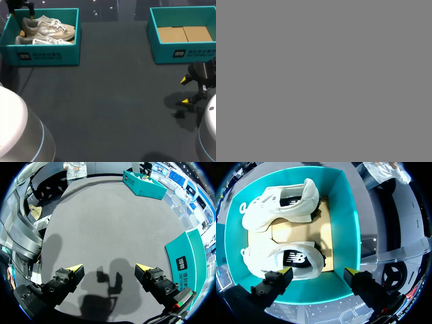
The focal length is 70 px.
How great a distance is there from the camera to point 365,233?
0.933ft

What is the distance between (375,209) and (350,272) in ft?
1.43

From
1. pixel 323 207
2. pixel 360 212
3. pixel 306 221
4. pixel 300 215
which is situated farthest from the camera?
pixel 360 212

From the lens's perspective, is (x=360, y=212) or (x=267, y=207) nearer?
(x=267, y=207)

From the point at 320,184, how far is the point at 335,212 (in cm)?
10.0

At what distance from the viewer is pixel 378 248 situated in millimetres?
308

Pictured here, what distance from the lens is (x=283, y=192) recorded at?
135 millimetres

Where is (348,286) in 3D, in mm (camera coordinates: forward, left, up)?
(142, -65, -106)

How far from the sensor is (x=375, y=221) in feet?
0.98

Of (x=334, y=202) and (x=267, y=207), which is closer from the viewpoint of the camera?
(x=267, y=207)

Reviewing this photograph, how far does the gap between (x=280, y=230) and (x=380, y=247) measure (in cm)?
49.0

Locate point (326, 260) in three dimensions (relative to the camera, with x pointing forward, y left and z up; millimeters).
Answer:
(243, -15, -63)

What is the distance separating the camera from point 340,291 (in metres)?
0.13

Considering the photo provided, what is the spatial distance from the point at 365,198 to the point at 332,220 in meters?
0.28

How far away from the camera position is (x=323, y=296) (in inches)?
4.75

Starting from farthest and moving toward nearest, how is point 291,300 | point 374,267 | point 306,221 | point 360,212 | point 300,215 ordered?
1. point 374,267
2. point 360,212
3. point 306,221
4. point 300,215
5. point 291,300

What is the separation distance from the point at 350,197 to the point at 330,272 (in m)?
0.23

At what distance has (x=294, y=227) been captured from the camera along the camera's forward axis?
0.22 metres

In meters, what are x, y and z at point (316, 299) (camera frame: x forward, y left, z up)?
(0.111, 0.011, -0.115)

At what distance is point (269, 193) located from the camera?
4.35 inches

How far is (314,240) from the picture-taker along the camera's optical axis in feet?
0.77

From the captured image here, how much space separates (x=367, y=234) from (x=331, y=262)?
0.688 ft
